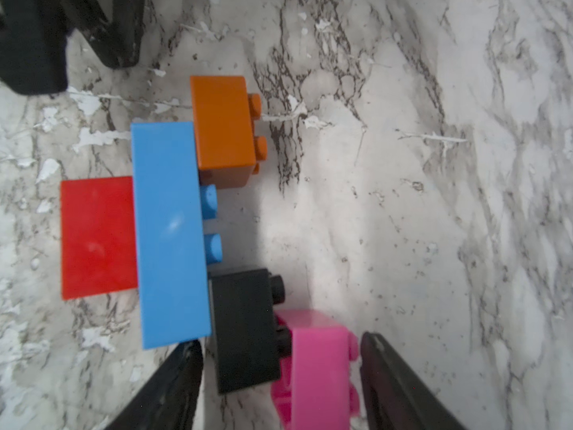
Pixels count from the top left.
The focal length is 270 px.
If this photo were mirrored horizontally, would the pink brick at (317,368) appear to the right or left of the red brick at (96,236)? Left
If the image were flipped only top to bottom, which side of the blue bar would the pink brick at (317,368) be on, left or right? Right
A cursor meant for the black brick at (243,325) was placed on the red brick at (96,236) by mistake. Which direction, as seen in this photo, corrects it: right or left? Right
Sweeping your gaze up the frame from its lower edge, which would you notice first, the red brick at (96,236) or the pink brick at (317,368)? The pink brick
